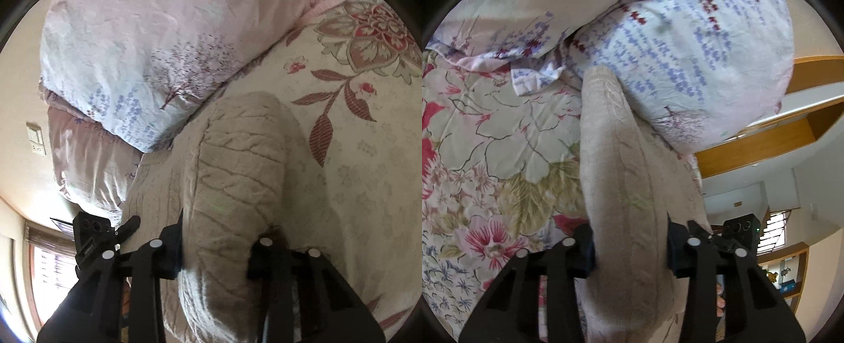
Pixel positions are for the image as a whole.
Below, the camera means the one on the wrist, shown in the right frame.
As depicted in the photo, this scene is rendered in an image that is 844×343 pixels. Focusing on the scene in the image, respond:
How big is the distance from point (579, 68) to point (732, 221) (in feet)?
1.20

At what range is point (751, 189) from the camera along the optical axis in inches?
135.85

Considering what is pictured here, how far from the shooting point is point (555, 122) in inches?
4.79

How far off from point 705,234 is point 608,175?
176mm

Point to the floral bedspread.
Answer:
[488, 147]

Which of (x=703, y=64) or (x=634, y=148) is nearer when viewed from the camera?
(x=634, y=148)

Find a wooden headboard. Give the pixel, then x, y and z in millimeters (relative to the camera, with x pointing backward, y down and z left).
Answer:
(765, 140), at (-1167, -312, -1309)

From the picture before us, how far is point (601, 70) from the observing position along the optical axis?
139mm

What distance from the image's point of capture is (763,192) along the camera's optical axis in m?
3.23

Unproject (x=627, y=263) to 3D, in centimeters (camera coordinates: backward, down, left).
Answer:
(-7.5, 4.8, 0.2)

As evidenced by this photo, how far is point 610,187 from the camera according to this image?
0.09 metres

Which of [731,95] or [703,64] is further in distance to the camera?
[731,95]

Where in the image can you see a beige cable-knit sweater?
[617,169]

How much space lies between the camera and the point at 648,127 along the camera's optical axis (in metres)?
0.29

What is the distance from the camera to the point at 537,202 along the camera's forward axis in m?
0.10

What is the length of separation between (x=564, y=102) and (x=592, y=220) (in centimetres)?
11.7

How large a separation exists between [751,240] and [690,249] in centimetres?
22.6

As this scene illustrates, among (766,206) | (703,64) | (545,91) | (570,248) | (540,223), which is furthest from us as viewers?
(766,206)

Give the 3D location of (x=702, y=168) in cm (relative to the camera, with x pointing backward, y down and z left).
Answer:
(-156.1, -3.3, -72.7)

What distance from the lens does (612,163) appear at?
0.317 feet
